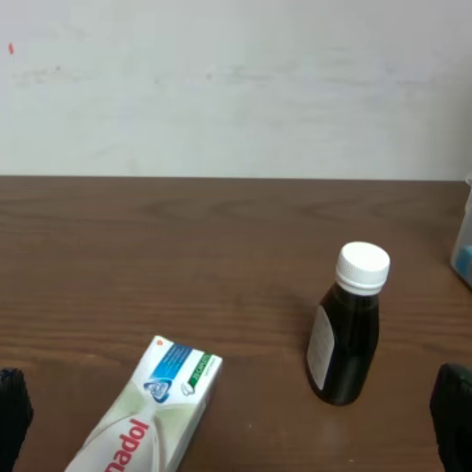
<question>xyz of the dark bottle relative to the camera, in centimetres, axes x right, y up, z backward.</question>
<answer>(7.7, -6.2, -26.8)</answer>
